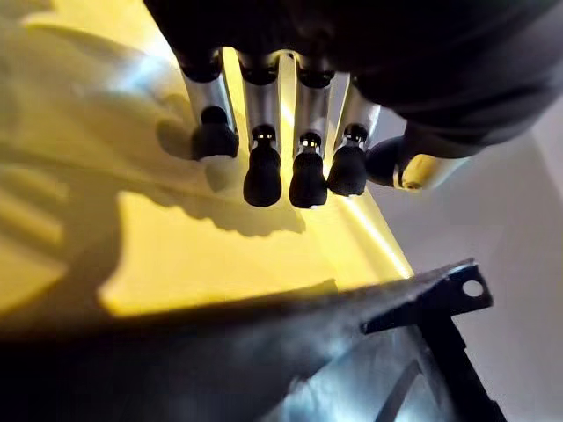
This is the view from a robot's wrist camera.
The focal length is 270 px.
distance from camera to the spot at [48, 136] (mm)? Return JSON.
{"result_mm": 90}
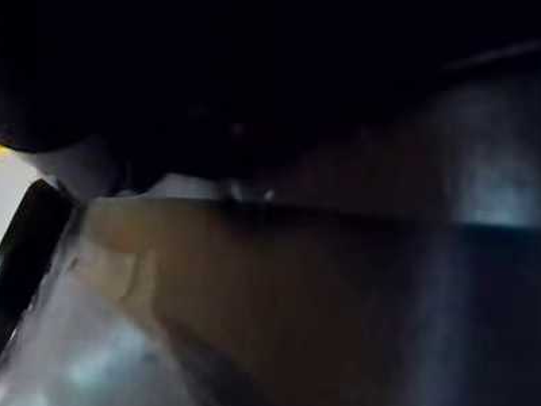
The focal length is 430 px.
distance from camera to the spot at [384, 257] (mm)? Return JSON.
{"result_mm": 78}
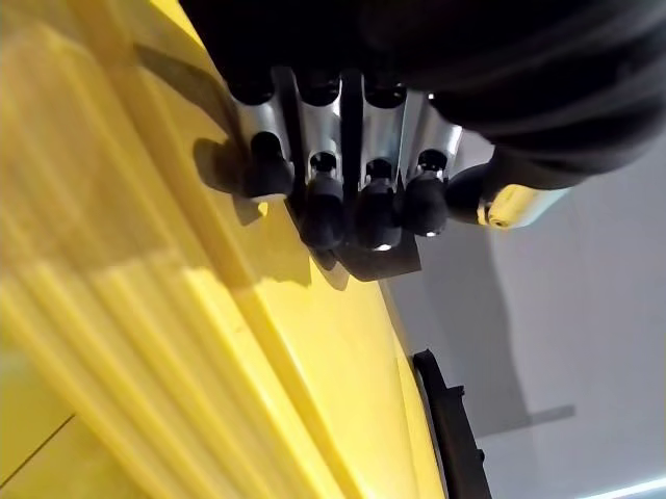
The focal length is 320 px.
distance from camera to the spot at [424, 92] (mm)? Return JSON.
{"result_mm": 60}
